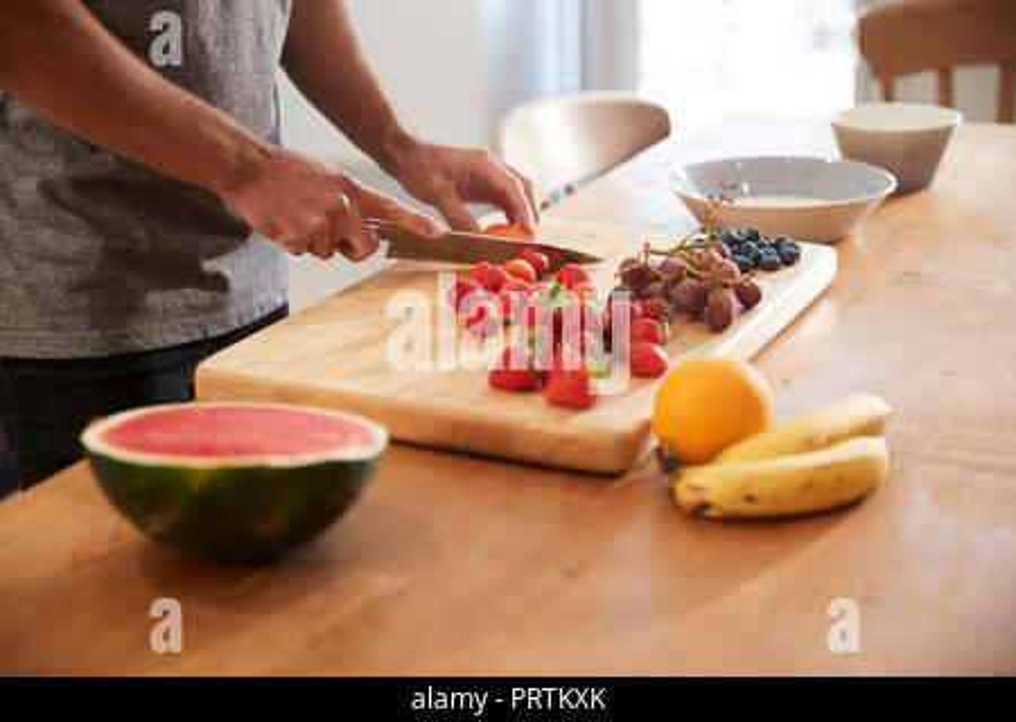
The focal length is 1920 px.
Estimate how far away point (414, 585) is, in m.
1.231
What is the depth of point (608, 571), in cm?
124.5
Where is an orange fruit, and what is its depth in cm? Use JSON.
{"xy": [710, 407], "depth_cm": 131.3}
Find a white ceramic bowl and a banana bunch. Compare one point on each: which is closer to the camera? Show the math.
White ceramic bowl: pixel (786, 195), depth: about 204.0 cm
Banana bunch: pixel (793, 465), depth: about 128.0 cm
Depths: 128.0 < 204.0
Answer: banana bunch
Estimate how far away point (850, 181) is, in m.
2.014
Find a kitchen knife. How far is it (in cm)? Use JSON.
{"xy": [466, 247], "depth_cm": 172.1}
